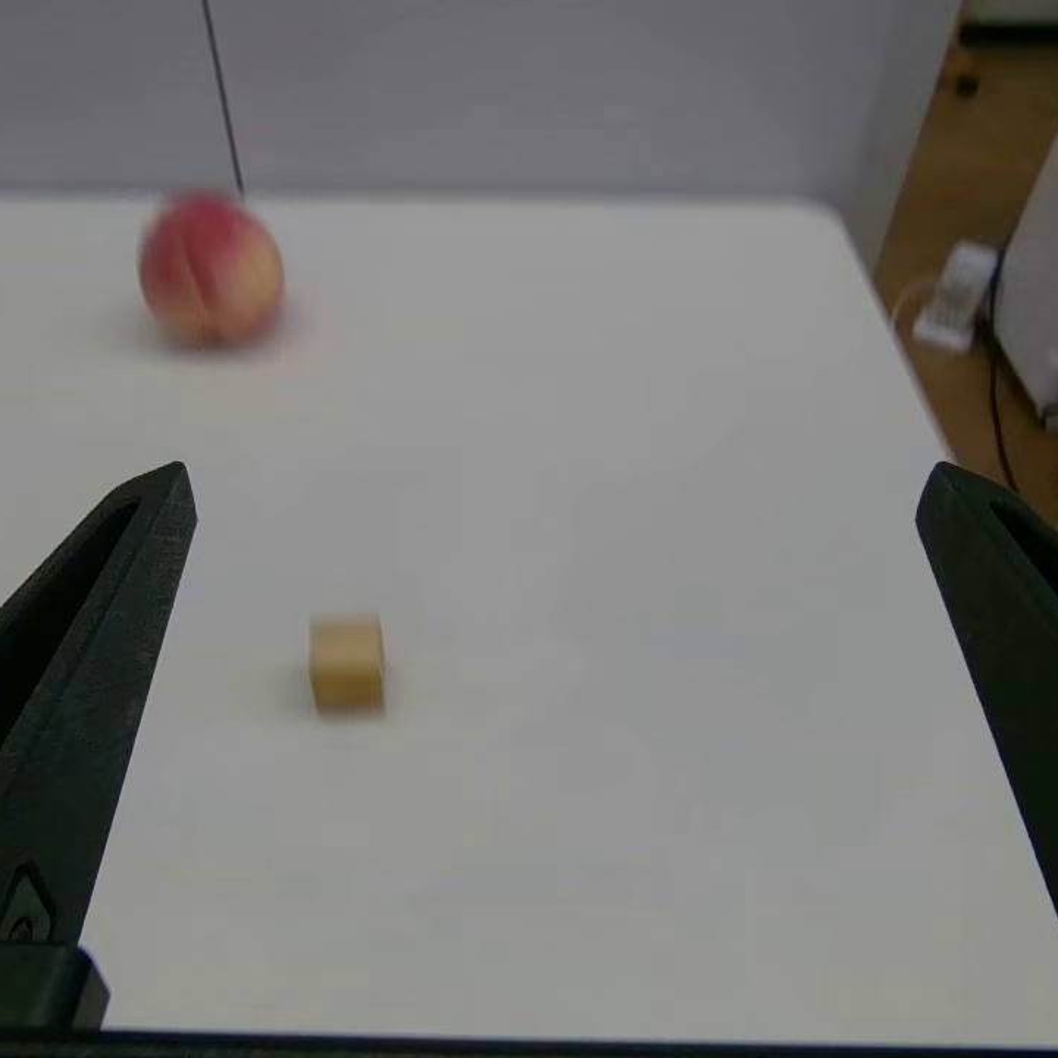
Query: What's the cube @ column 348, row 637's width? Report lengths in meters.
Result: 0.027
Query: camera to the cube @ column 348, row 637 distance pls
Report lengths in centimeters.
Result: 36.1
